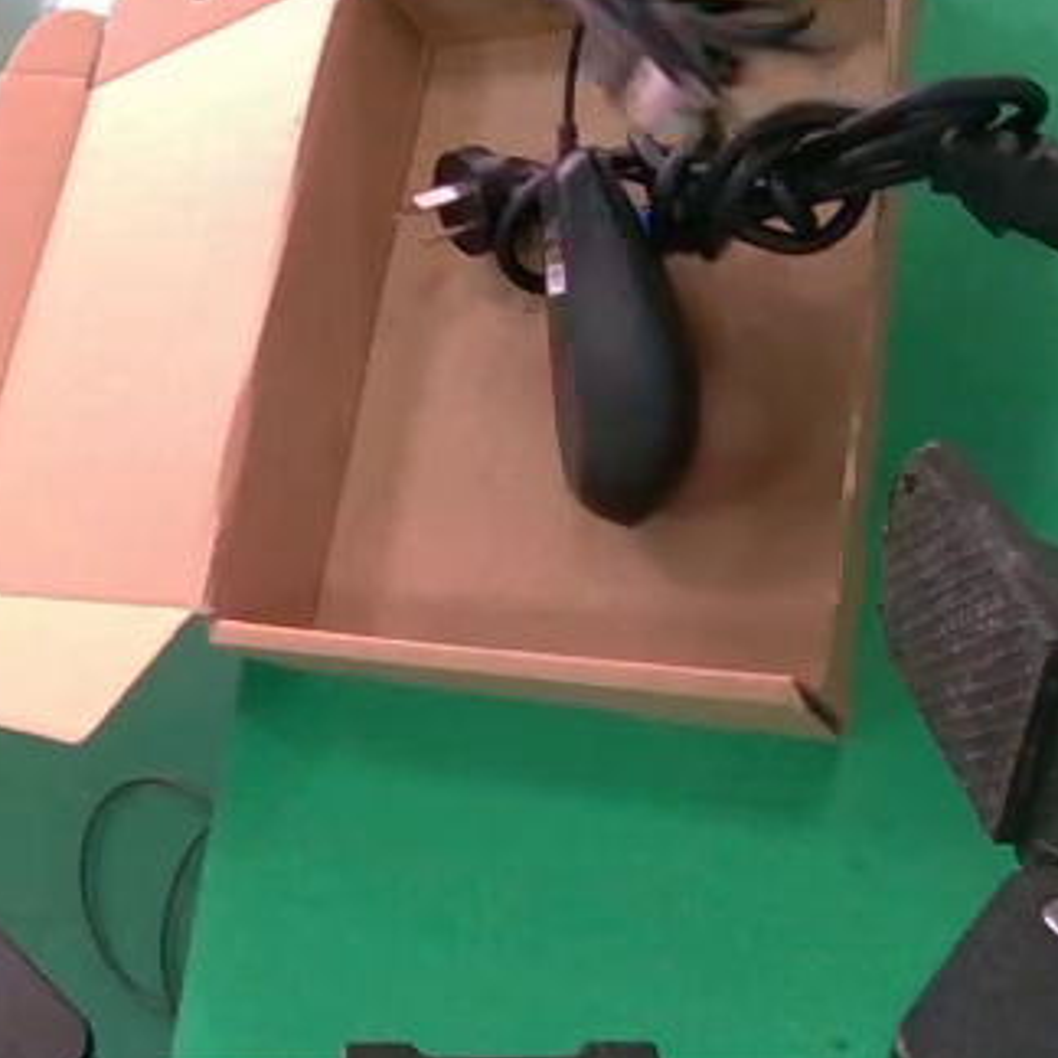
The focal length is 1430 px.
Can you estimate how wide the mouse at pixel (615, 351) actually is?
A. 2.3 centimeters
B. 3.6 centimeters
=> B
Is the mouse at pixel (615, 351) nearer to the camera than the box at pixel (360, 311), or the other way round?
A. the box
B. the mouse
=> B
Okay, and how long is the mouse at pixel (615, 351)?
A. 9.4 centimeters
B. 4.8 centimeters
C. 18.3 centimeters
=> A
